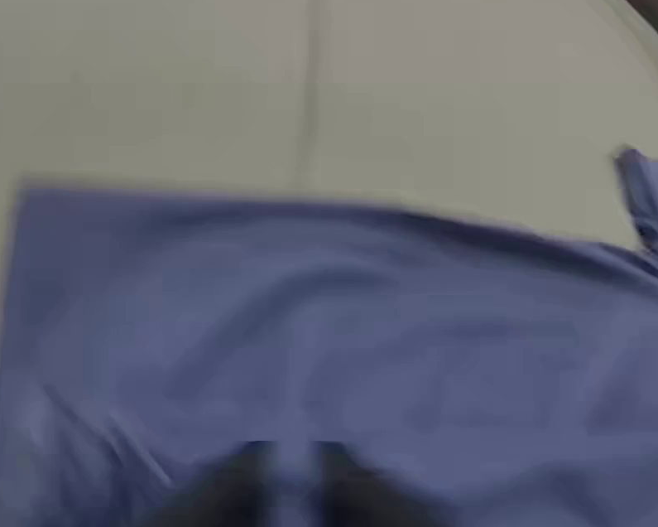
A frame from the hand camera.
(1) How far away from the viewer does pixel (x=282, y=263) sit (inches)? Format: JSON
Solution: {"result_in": 7.3}
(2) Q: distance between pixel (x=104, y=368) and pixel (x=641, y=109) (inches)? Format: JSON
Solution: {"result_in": 26.2}
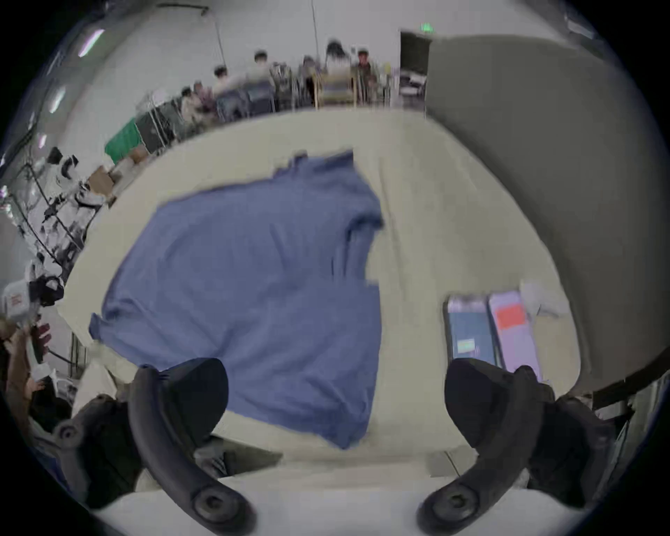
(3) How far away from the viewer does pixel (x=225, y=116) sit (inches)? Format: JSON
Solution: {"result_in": 100.2}
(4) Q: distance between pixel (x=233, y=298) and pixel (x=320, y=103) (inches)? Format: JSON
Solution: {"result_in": 112.6}
